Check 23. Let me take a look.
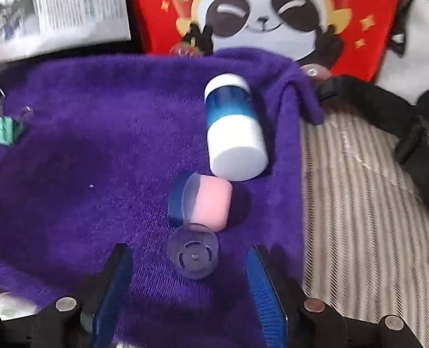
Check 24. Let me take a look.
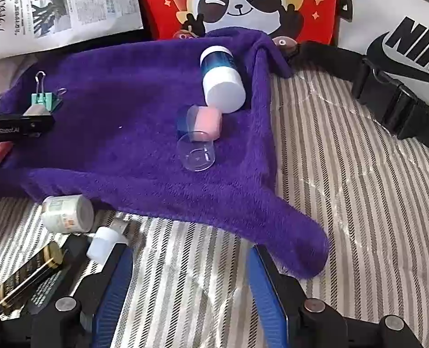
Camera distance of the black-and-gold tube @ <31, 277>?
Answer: 0.156 m.
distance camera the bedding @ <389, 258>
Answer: 0.161 m.
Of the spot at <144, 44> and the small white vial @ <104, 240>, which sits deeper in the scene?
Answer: The spot at <144, 44>.
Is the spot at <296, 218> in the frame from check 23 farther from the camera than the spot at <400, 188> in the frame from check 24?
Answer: No.
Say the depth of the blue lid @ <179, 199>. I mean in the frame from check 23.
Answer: 0.161 m.
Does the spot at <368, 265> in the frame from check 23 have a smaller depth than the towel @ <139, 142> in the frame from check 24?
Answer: Yes.
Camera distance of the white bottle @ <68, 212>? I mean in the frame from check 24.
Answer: 0.177 m.
